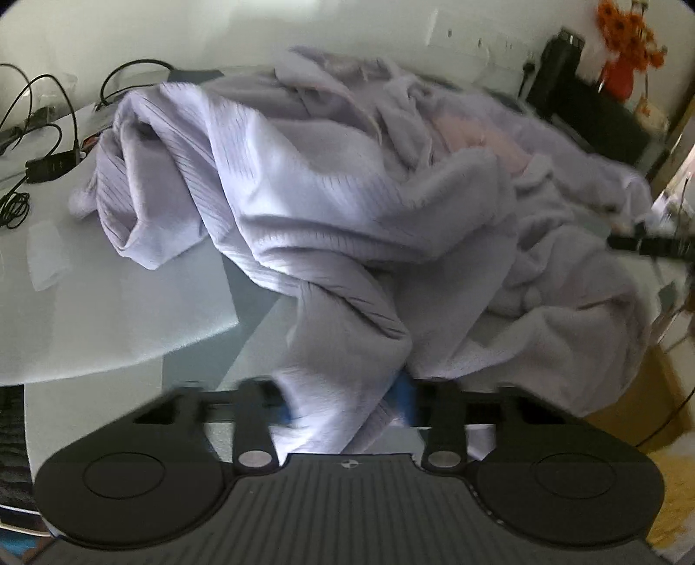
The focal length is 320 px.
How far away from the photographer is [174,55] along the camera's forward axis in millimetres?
361

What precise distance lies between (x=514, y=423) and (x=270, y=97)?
31.2 centimetres

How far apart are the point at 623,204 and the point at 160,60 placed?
2.575 ft

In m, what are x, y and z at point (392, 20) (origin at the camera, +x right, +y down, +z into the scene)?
(0.074, -0.476, 0.429)

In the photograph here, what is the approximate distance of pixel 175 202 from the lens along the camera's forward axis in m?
0.18

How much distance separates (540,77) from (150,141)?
2.580ft

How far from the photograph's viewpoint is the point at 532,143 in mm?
388

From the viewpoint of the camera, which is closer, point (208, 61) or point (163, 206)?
point (163, 206)

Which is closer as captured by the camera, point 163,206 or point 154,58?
point 163,206

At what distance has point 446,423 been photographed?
73 millimetres

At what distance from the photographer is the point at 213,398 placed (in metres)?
0.08

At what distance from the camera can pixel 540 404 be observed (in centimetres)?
7.5

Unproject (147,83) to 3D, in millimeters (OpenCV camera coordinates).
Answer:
(-318, -321, 358)

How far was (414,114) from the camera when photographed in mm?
313

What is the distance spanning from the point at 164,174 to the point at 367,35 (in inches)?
19.15

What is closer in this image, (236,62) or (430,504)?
(430,504)

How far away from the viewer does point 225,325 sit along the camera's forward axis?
19.4cm
